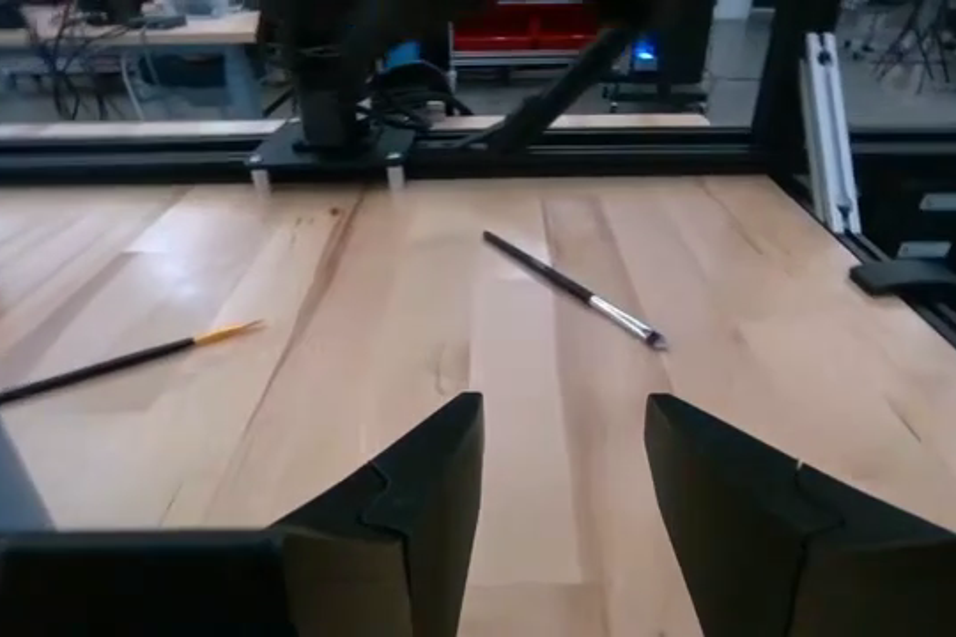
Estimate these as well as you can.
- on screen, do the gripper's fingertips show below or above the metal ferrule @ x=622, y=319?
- below
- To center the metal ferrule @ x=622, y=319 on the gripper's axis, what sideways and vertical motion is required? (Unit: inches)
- right by 1.8in; down by 1.8in
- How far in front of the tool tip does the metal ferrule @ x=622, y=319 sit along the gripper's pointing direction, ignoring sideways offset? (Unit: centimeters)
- 18.7cm
